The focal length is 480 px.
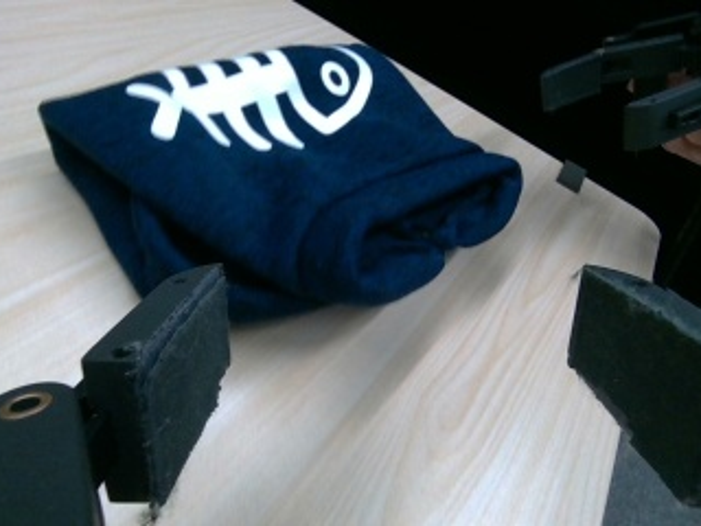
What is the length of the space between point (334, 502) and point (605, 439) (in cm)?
13.3

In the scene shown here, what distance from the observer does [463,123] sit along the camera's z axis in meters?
0.41

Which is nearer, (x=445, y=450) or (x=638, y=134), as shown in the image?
(x=445, y=450)

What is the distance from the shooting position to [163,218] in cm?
18.0

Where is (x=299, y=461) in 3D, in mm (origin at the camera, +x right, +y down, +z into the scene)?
(-18, 69, 166)

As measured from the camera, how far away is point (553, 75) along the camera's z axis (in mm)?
291

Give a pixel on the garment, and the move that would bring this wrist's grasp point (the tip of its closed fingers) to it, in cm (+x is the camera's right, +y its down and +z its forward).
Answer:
(288, 174), offset (-3.9, -4.5, 9.2)

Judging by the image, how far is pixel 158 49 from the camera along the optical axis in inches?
13.24

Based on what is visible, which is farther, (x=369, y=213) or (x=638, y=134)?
(x=638, y=134)

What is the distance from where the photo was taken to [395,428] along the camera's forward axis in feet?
0.61

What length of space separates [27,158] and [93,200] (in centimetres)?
5.2

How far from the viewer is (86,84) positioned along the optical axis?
0.28m

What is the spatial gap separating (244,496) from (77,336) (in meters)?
0.08

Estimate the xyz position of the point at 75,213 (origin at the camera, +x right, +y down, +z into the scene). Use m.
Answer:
(-0.123, -0.022, 0.212)

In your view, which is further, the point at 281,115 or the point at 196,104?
the point at 281,115

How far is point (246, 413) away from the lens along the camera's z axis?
0.565 feet

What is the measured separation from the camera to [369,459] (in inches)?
6.83

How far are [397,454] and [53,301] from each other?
14.2 centimetres
